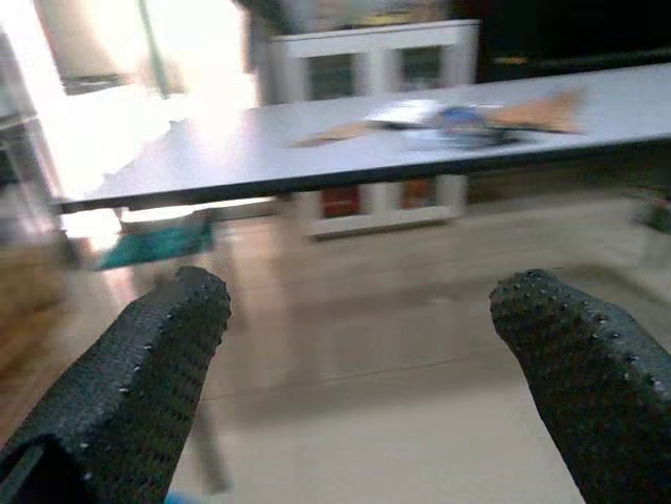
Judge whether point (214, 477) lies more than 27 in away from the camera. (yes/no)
Yes
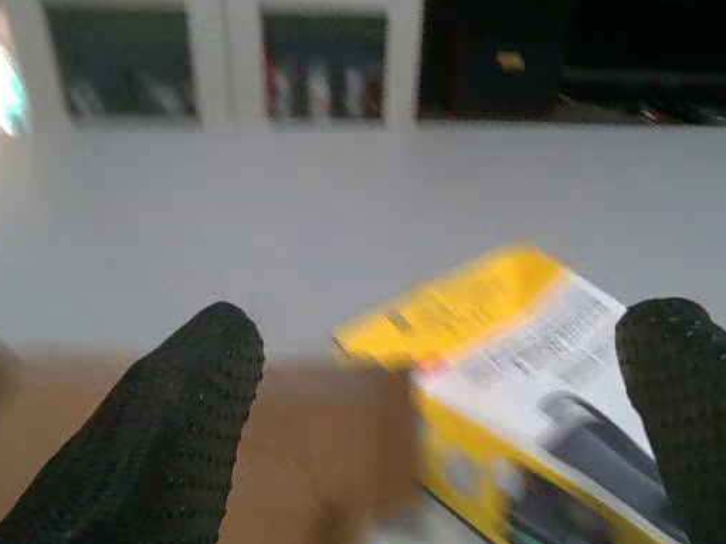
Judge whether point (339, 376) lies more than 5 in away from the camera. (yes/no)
Yes
